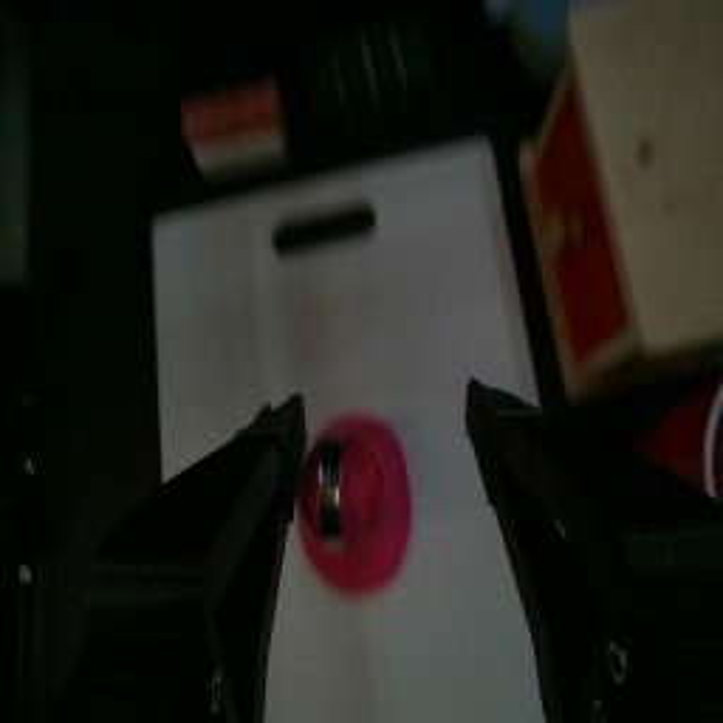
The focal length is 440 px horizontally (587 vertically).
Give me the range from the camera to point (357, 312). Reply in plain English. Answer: About 35.2 centimeters from the camera.
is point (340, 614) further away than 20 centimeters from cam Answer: Yes
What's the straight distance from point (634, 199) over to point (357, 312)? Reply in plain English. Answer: Estimated: 19.5 centimeters.
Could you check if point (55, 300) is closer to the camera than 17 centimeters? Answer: No
